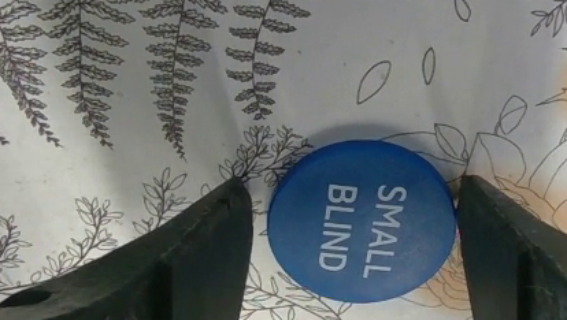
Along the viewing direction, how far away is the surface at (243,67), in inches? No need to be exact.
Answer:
It's roughly 5 in from the lens.
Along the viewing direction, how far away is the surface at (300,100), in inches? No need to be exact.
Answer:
It's roughly 6 in from the lens.
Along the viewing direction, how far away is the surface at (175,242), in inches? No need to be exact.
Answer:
It's roughly 4 in from the lens.
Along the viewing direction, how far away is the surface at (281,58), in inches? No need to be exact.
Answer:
It's roughly 5 in from the lens.
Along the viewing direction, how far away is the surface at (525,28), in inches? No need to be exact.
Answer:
It's roughly 5 in from the lens.
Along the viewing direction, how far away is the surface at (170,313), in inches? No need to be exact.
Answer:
It's roughly 4 in from the lens.
